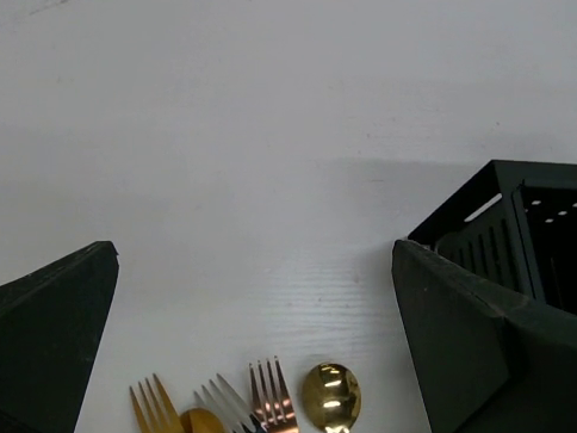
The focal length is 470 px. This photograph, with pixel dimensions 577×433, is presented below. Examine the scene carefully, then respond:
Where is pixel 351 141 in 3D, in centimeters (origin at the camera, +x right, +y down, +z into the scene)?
(5.4, -6.5, 40.3)

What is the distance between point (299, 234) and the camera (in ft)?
1.194

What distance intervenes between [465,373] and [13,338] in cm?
9.2

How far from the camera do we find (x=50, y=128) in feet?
1.208

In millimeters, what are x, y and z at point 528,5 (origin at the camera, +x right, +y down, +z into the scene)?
(259, -228, 502)

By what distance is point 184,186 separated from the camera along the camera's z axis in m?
0.365

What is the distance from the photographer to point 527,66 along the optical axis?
0.467m

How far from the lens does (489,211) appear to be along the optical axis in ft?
0.903

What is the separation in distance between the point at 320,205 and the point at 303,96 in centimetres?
10.7

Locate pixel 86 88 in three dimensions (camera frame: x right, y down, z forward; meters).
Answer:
(-0.173, -0.109, 0.387)

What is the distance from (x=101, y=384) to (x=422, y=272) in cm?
25.7

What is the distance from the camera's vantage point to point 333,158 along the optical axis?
39.4 centimetres

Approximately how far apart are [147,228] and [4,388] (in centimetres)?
26.7

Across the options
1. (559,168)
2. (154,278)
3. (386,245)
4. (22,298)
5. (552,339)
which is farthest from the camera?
(386,245)

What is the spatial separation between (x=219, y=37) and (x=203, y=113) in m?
0.087

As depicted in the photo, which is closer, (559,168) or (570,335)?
(570,335)

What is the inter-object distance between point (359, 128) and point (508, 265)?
194 mm

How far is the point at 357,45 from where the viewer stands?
0.446m

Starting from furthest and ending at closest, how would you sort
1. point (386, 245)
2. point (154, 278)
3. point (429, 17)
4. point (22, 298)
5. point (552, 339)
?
point (429, 17) → point (386, 245) → point (154, 278) → point (22, 298) → point (552, 339)

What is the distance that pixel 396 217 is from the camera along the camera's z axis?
1.251 feet

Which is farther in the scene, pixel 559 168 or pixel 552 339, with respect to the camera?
pixel 559 168

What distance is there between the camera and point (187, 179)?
0.368m

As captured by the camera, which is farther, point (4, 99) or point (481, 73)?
point (481, 73)
